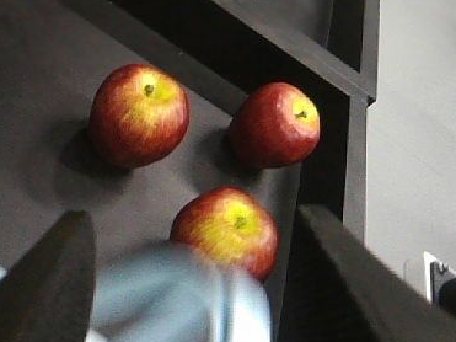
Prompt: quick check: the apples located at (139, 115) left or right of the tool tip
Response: For the apples located at (139, 115), it's left.

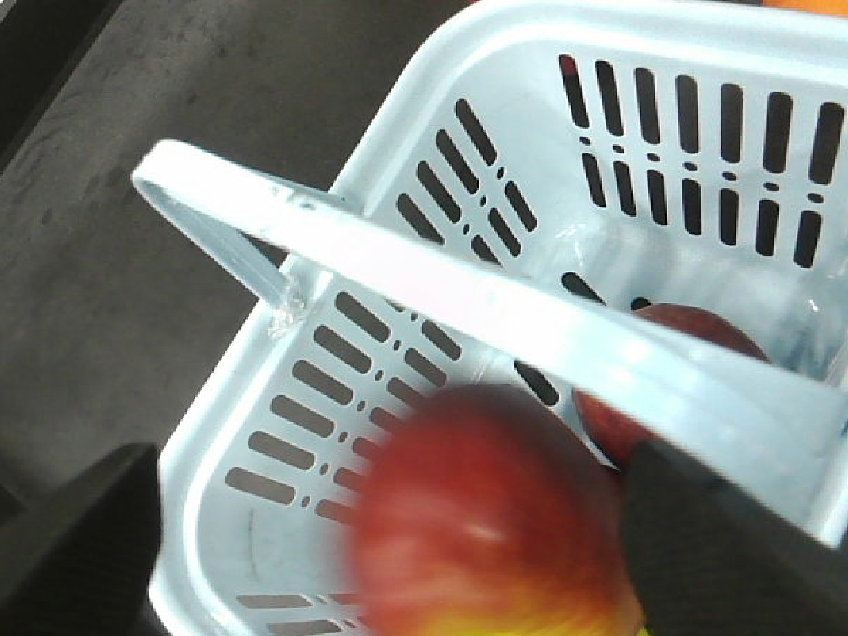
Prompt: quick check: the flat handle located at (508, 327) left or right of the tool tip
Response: For the flat handle located at (508, 327), it's right.

